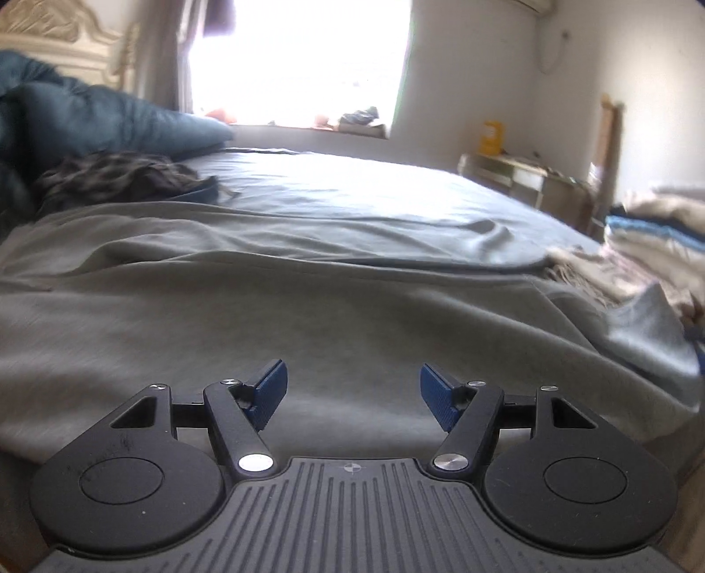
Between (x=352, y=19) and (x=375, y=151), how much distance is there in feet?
4.192

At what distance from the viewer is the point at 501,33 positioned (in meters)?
1.832

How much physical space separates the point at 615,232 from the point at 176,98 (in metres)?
2.204

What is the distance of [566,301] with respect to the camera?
0.329 m

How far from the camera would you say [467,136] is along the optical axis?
85.77 inches

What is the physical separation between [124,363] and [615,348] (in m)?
0.430

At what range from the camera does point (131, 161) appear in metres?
0.489

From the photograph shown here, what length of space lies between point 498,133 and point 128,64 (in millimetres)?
2428

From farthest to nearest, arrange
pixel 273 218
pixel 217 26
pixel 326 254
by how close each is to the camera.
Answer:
pixel 217 26 → pixel 273 218 → pixel 326 254

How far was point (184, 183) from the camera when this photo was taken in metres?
0.537

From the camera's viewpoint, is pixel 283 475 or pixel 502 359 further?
pixel 502 359

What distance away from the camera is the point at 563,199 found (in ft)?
5.672

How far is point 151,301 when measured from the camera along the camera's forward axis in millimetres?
236

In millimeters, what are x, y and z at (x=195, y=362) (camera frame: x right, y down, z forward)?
(-101, 45, 191)

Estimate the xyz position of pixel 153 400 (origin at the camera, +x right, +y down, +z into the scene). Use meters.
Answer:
(-0.058, 0.031, 0.080)

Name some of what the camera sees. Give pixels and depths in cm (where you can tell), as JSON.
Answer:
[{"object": "blue duvet", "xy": [110, 119], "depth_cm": 59.0}, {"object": "grey garment", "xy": [273, 309], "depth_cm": 25.8}, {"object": "bed", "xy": [353, 185]}]

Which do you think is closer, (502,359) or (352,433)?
(352,433)

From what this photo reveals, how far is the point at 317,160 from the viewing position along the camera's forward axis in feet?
4.181
